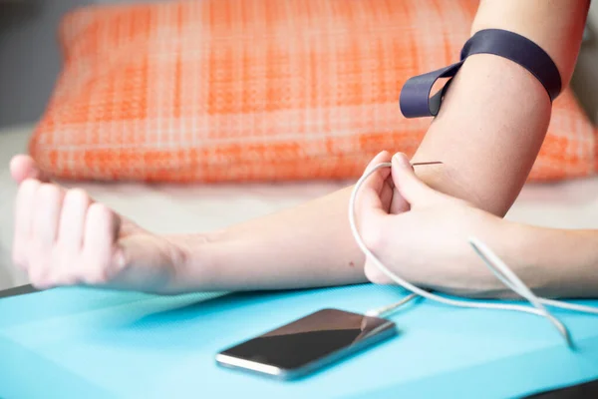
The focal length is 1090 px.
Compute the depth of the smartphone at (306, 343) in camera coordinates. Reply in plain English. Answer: Seen from the camera, the smartphone at (306, 343) lies at a depth of 71.2 cm.
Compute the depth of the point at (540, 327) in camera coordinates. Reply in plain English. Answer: Seen from the camera, the point at (540, 327) lies at a depth of 75.1 cm.
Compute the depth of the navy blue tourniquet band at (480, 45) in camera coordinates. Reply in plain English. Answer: Seen from the camera, the navy blue tourniquet band at (480, 45) lies at a depth of 97.7 cm.
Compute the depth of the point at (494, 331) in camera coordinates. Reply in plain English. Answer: Seen from the camera, the point at (494, 331) lies at a depth of 74.9 cm.
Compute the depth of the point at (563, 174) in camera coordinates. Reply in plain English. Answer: Seen from the camera, the point at (563, 174) lies at a depth of 129.3 cm.
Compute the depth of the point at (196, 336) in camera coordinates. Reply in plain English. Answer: Seen from the camera, the point at (196, 336) lies at a depth of 76.6 cm.
